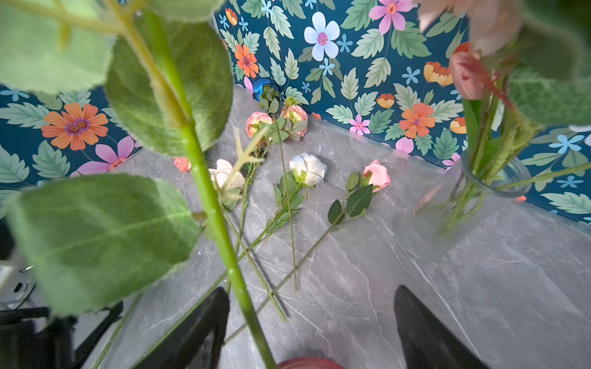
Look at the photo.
### Give the horizontal offset in the image from the fingertips to the vase located at (454, 208).
A) left by 18.5cm B) right by 18.5cm
B

### How far must I push the gripper forward so the fingertips line up with the pink rose located at (374, 169)?
A) 32.1cm B) 66.0cm
A

### L/R offset to the pink rose located at (374, 169) from the tips?
A) right by 13.7cm B) left by 13.7cm
A

### Along the gripper's pointing direction, would the vase located at (454, 208) lie beyond a 10cm advance?
A) Yes B) No
A

